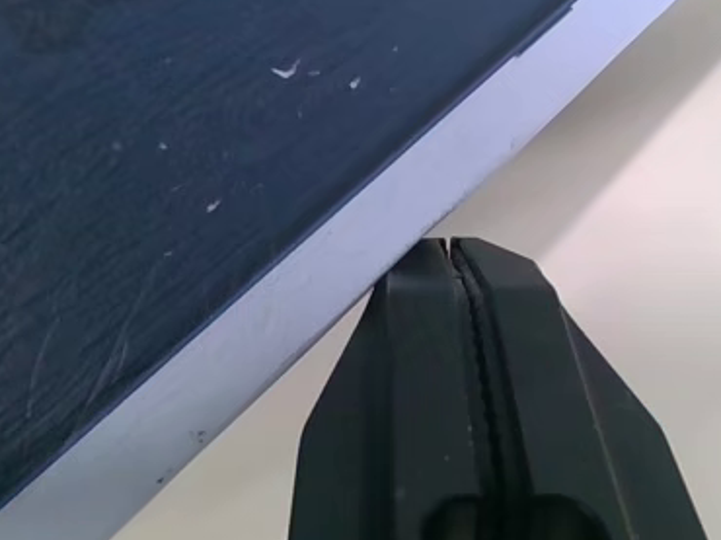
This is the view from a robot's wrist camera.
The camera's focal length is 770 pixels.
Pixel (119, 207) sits 84 mm from the camera.
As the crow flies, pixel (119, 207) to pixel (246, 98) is 19 mm.
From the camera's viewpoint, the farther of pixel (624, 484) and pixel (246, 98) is pixel (246, 98).
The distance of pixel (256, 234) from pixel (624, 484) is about 45 mm.
